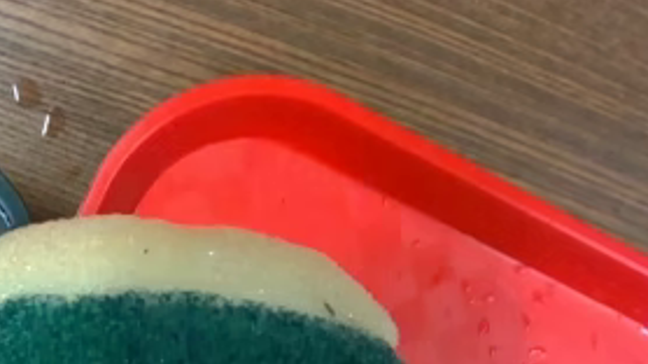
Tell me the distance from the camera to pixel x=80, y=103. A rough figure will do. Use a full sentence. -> Judging by eye, pixel x=80, y=103 is 8 in from the camera.
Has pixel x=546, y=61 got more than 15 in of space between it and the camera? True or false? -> False.
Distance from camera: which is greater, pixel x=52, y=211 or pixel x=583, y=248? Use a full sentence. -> When pixel x=52, y=211 and pixel x=583, y=248 are compared by camera distance, the farther is pixel x=583, y=248.
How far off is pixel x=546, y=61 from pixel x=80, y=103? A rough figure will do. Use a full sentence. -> Pixel x=546, y=61 lies at a distance from pixel x=80, y=103 of about 5 in.
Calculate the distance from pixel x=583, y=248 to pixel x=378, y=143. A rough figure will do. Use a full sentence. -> Between pixel x=583, y=248 and pixel x=378, y=143, the distance is 3 in.
